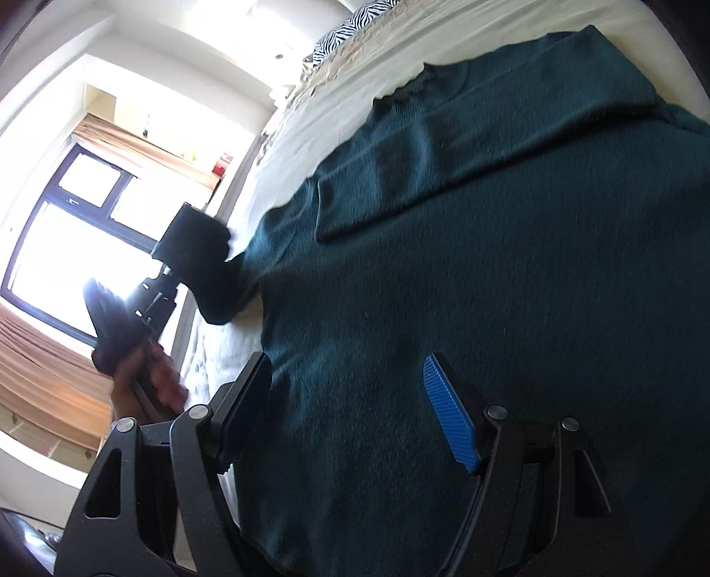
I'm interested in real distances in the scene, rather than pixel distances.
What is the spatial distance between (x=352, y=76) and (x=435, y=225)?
0.605 meters

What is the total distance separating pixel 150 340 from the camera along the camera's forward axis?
0.727 feet

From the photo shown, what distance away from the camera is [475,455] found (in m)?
0.062

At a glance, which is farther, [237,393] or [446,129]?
[446,129]

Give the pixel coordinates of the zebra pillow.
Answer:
(350, 22)

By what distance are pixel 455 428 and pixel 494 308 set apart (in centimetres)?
8.2

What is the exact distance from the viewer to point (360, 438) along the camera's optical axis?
0.165 m

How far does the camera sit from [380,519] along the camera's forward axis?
12.7cm

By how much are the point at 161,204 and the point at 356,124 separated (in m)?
2.591

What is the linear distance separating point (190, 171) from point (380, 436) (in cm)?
281.4

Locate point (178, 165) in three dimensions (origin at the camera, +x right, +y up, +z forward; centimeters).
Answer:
(-164.6, 116.6, 206.6)

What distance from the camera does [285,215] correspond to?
384 millimetres

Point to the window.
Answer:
(66, 221)

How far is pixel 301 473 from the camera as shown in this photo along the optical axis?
188 millimetres

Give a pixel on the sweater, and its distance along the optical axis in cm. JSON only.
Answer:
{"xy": [488, 289], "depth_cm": 14.4}

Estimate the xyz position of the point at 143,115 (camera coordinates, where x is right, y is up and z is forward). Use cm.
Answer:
(-182.6, 152.0, 153.8)

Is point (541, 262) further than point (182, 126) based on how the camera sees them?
No

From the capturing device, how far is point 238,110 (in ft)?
5.762

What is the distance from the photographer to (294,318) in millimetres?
276

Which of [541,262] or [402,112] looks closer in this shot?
[541,262]
